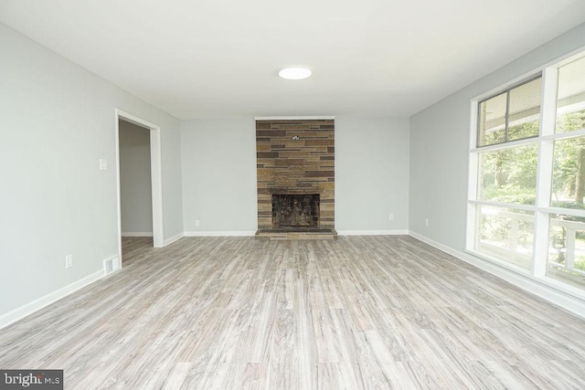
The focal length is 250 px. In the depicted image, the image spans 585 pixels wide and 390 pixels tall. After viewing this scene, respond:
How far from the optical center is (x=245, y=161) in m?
5.43

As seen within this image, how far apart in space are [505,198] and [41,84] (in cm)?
510

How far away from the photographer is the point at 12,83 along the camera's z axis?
208 centimetres

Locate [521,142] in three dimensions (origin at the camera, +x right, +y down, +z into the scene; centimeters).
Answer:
(253, -58, 279)

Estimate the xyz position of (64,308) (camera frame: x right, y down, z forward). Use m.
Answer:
(-2.09, 1.04, 2.32)

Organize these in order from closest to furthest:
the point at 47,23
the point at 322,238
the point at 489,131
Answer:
the point at 47,23 → the point at 489,131 → the point at 322,238

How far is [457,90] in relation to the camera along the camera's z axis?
12.4 ft

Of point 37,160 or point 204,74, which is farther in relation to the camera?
point 204,74

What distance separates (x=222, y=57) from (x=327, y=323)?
8.96ft

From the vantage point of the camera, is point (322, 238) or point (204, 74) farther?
point (322, 238)

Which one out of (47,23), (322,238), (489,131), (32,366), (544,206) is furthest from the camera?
(322,238)

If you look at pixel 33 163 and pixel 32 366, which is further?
pixel 33 163

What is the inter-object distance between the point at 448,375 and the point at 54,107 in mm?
3872

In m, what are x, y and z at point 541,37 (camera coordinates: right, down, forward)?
(2.32, -1.47, 2.36)

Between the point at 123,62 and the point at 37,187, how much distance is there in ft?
4.99

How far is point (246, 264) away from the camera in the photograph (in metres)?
3.56

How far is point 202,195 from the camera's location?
5.47 m

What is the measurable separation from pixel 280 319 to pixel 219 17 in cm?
248

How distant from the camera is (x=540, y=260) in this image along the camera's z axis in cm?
256

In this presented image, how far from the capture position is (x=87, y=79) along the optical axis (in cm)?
290

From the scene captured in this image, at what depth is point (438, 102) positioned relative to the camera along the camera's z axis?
431 centimetres

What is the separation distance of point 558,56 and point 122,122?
6.60 meters

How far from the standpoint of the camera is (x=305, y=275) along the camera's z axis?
310 centimetres
